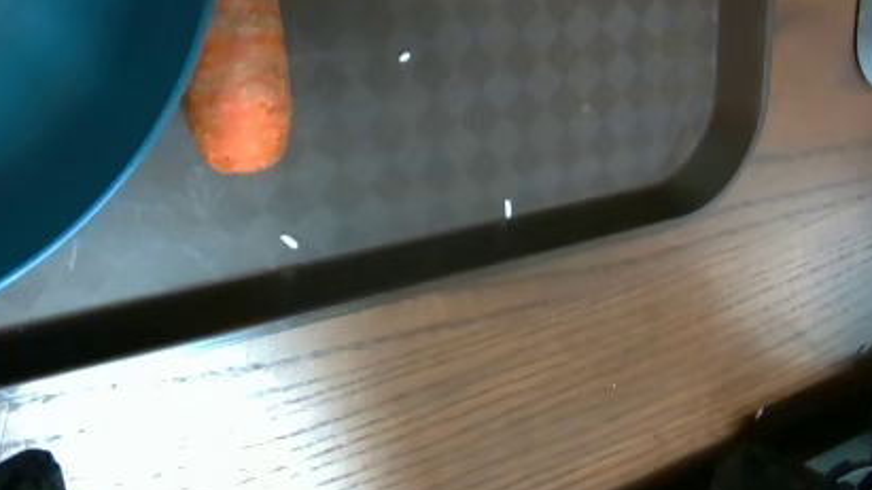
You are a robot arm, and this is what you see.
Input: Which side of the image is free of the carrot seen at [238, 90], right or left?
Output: right
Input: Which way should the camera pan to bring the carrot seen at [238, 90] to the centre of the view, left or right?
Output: left
